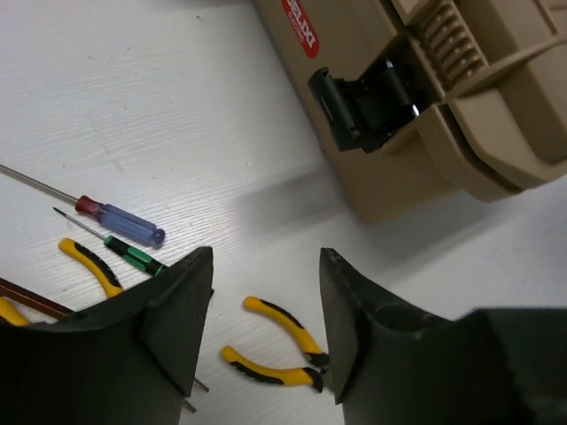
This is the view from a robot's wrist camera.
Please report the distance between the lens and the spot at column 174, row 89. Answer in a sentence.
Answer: The distance from the camera to the spot at column 174, row 89 is 34.6 cm.
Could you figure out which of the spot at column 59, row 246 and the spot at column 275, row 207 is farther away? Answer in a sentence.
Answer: For the spot at column 59, row 246 versus the spot at column 275, row 207, the deeper object is the spot at column 275, row 207.
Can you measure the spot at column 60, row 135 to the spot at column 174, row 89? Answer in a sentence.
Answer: The distance of the spot at column 60, row 135 from the spot at column 174, row 89 is about 11.3 cm.
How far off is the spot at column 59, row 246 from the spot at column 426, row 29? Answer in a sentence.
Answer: The distance separating the spot at column 426, row 29 and the spot at column 59, row 246 is roughly 30.2 cm.
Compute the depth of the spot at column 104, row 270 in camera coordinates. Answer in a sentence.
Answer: The camera sees the spot at column 104, row 270 at a depth of 27.2 cm.
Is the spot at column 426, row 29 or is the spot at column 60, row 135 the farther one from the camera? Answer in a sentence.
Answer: Between the spot at column 426, row 29 and the spot at column 60, row 135, the more distant from the lens is the spot at column 60, row 135.
